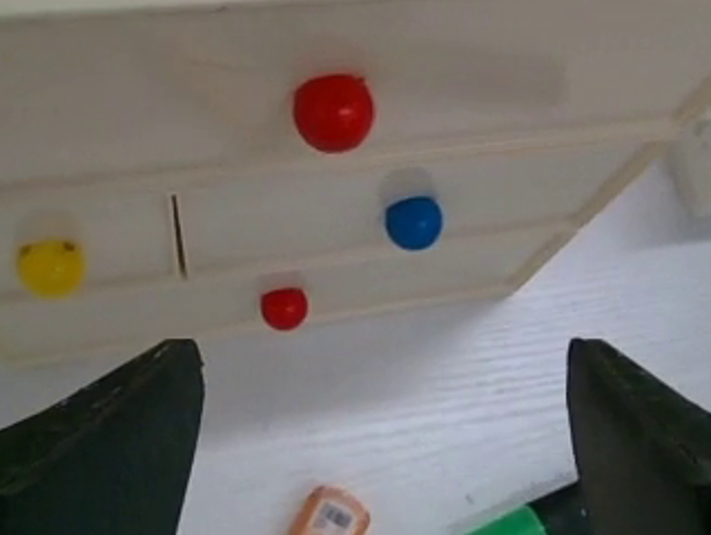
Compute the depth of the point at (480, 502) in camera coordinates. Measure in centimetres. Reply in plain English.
About 37.5 centimeters from the camera.
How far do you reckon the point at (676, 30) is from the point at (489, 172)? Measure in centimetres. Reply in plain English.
roughly 7.9 centimeters
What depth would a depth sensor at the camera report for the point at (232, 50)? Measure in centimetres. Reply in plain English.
17.8 centimeters.
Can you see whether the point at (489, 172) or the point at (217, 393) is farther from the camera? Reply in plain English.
The point at (217, 393) is further.
